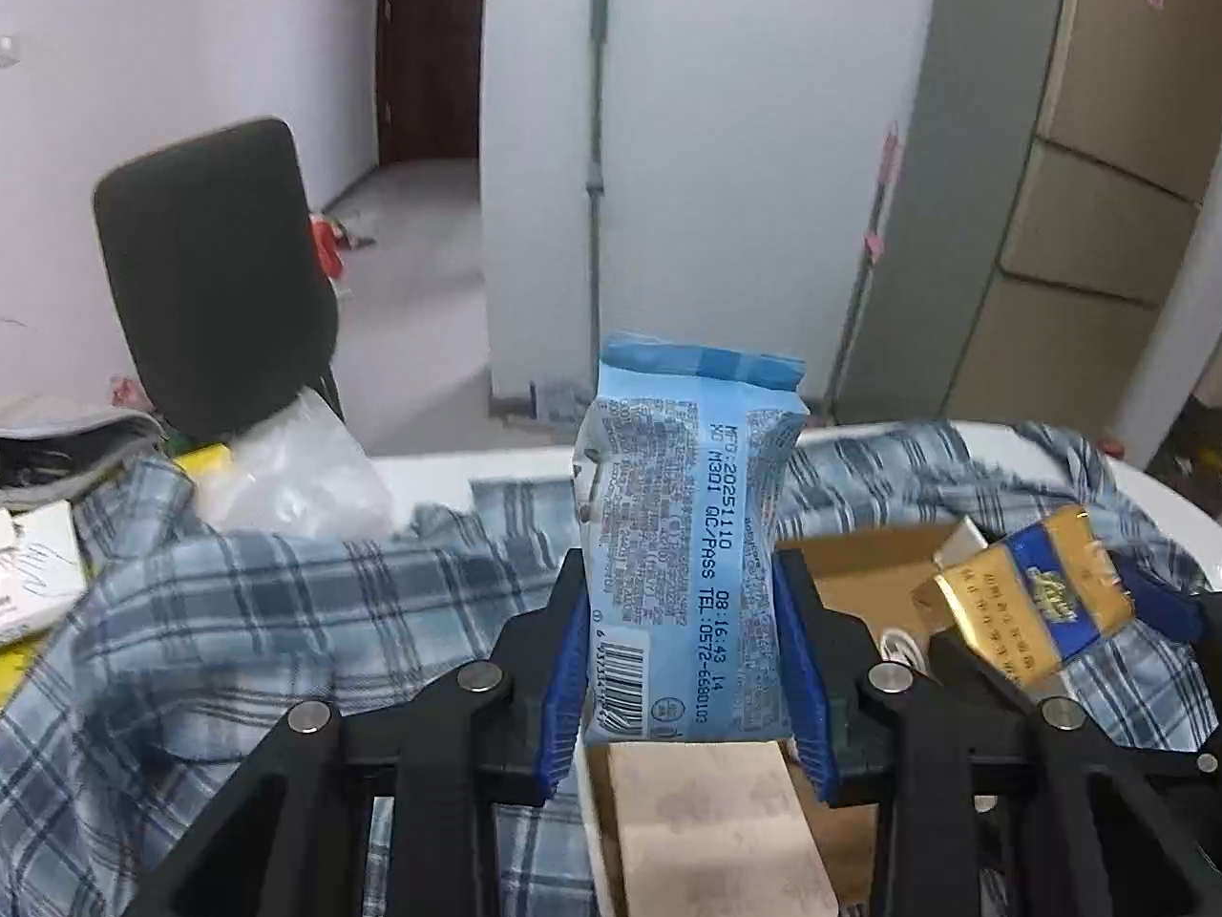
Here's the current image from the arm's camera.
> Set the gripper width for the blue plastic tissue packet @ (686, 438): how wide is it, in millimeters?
Around 36 millimeters, I'd say.
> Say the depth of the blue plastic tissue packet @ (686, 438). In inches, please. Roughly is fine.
Roughly 4 inches from the viewpoint.
